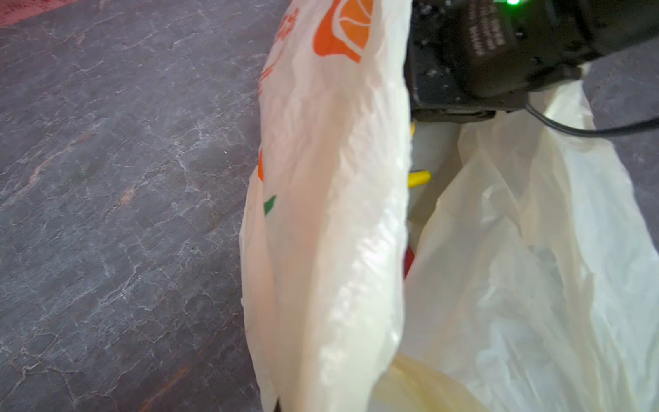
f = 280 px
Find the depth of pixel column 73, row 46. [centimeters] 34.8 centimeters
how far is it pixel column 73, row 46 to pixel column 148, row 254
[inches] 12.6 inches
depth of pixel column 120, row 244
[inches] 9.9 inches
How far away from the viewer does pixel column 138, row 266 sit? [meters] 0.244 meters
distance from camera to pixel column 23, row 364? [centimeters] 21.1 centimeters
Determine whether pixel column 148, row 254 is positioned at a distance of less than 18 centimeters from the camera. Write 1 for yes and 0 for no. 0
